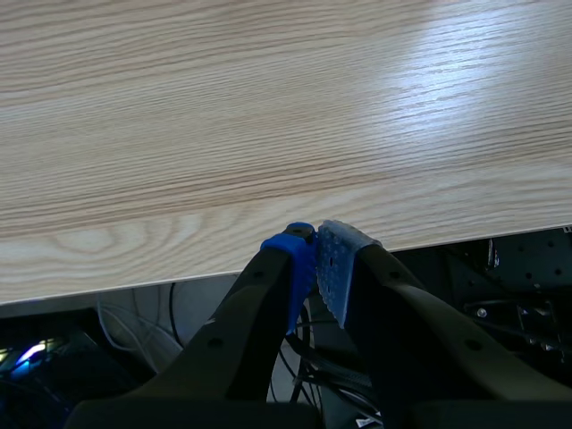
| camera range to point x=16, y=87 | 8.6 inches |
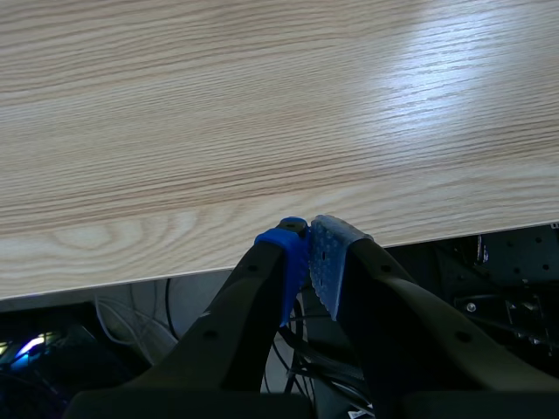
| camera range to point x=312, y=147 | 7.5 inches |
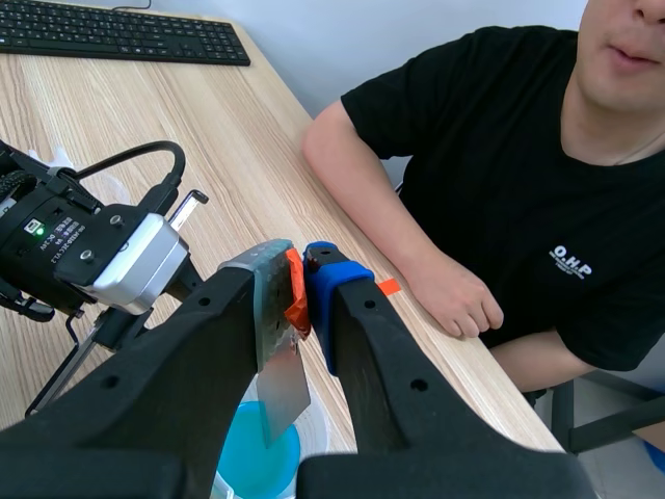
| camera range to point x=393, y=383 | 2.6 inches |
